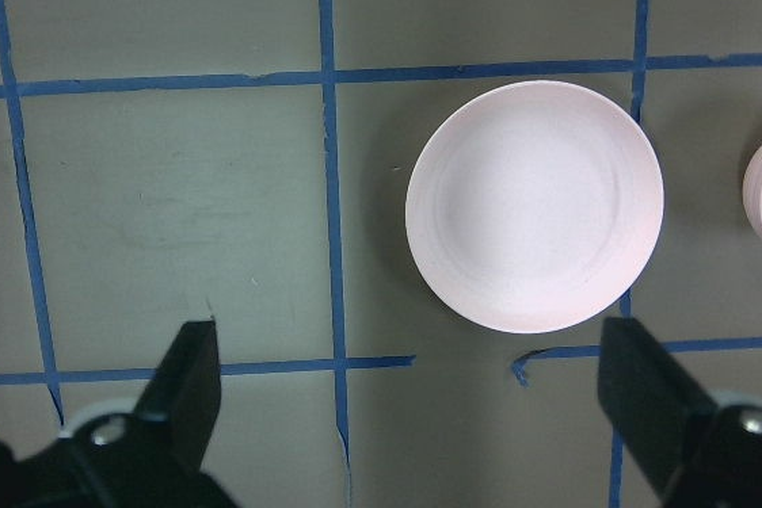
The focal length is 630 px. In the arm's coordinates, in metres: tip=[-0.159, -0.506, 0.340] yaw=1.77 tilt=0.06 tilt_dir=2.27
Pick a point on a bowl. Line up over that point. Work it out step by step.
Bowl: at (536, 195)
Where the gripper would land: (365, 153)
Offset right in the image ≈ 0.134 m
Offset up in the image ≈ -0.036 m
Image right, in the arm's axes = (cos(yaw), sin(yaw)) = (cos(1.77), sin(1.77)) = (-0.198, 0.980)
Image up, in the arm's axes = (-sin(yaw), cos(yaw)) = (-0.980, -0.198)
Move = offset right · image right + offset up · image up = 0.134 · (-0.198, 0.980) + (-0.036) · (-0.980, -0.198) = (0.009, 0.138) m
Target = tip + move = (-0.159, -0.506) + (0.009, 0.138) = (-0.150, -0.368) m
Length of the move = √(0.009² + 0.138²) = 0.138 m
Already lined up (within 0.02 m)? 0.138 ≥ 0.02, so no
